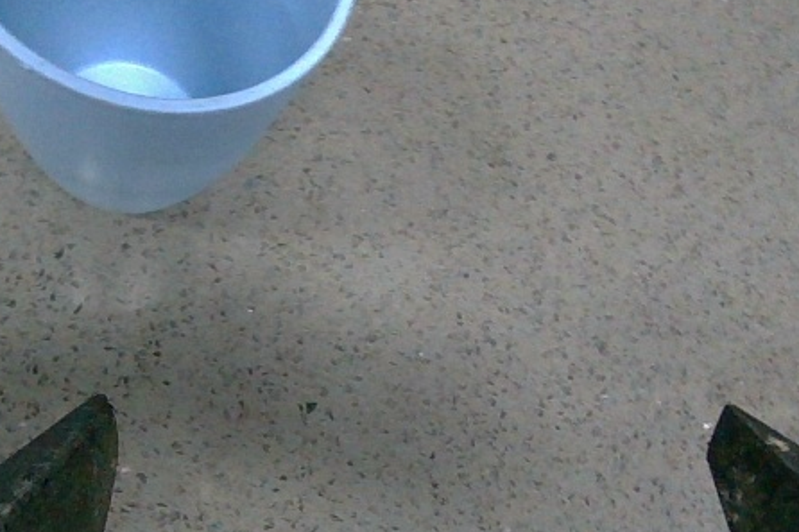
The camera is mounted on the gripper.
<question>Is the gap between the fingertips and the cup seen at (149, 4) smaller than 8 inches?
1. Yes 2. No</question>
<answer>1. Yes</answer>
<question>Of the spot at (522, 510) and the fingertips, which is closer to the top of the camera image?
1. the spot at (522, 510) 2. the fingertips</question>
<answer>2. the fingertips</answer>
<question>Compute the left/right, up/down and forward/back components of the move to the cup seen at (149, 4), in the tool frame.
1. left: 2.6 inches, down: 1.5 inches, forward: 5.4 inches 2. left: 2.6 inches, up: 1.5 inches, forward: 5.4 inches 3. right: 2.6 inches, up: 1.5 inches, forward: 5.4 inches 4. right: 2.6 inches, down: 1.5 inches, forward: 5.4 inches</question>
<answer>2. left: 2.6 inches, up: 1.5 inches, forward: 5.4 inches</answer>
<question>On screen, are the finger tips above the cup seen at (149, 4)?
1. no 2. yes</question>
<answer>1. no</answer>
